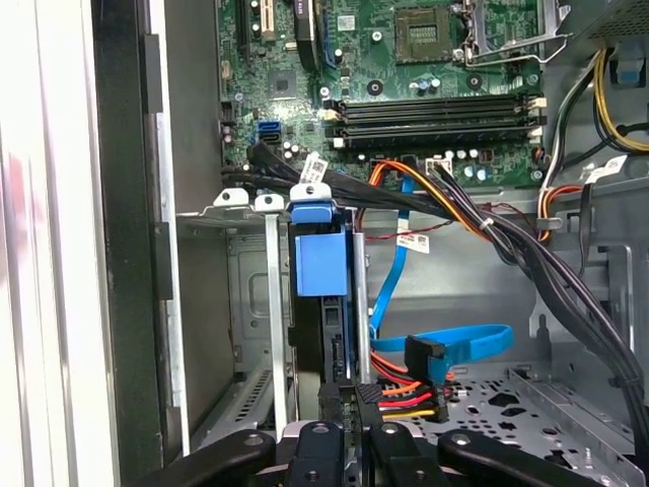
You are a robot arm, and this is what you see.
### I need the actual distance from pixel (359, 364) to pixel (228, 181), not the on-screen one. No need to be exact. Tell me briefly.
Estimated: 17 centimeters.

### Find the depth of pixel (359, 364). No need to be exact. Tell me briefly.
Maybe 18 centimeters.

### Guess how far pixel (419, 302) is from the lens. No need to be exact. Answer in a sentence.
The camera is 33 centimeters from pixel (419, 302).

